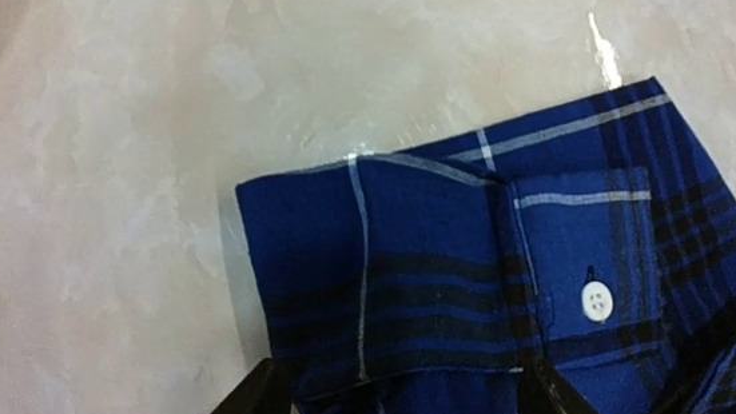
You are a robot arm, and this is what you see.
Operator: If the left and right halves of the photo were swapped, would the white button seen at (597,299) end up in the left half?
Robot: Yes.
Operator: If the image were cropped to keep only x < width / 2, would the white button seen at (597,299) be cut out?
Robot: Yes.
